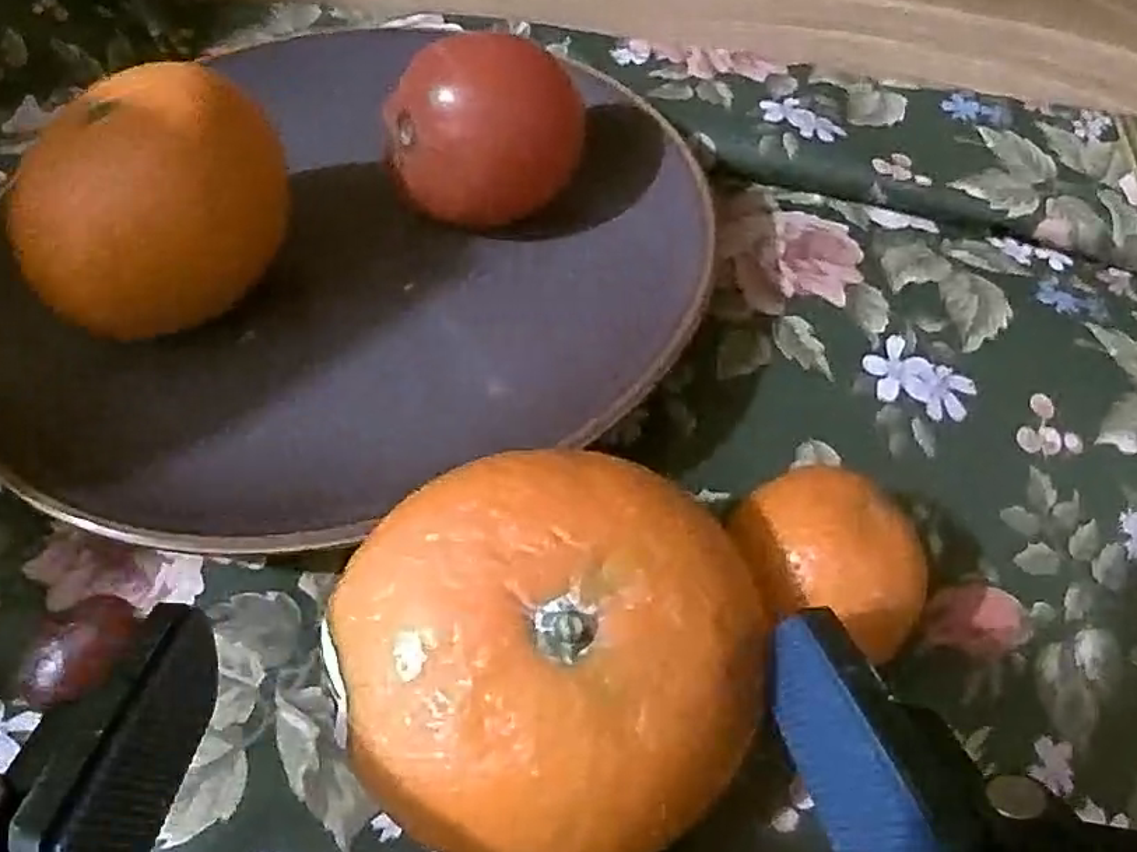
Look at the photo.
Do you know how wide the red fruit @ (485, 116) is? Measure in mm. Around 46 millimeters, I'd say.
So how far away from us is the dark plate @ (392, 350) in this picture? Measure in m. About 0.191 meters from the camera.
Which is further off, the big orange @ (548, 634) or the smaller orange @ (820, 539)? The smaller orange, I'd say.
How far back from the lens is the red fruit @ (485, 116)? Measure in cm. Approximately 18.8 centimeters.
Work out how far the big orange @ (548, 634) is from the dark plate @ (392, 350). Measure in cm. Looks like 10.2 centimeters.
